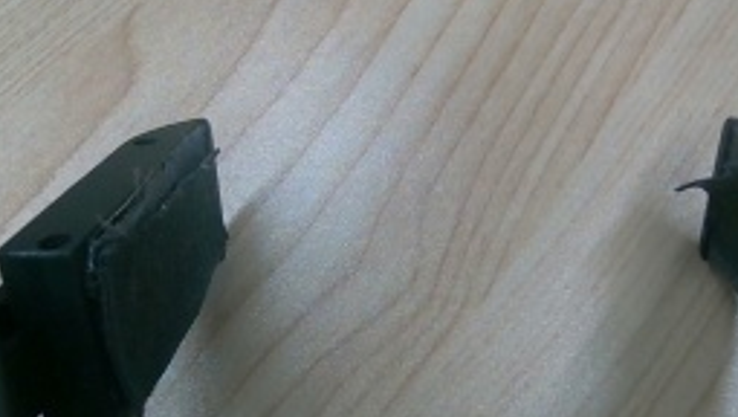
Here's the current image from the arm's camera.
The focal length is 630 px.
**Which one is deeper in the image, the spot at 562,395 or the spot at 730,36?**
the spot at 730,36

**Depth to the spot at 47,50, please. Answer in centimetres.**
~12.4 centimetres

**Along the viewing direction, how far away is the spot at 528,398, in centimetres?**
~9.5 centimetres

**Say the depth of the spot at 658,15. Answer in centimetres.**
~11.8 centimetres

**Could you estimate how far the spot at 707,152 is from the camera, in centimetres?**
~10.7 centimetres

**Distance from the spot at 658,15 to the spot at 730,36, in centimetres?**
~1.4 centimetres

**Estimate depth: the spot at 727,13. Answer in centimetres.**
~11.8 centimetres

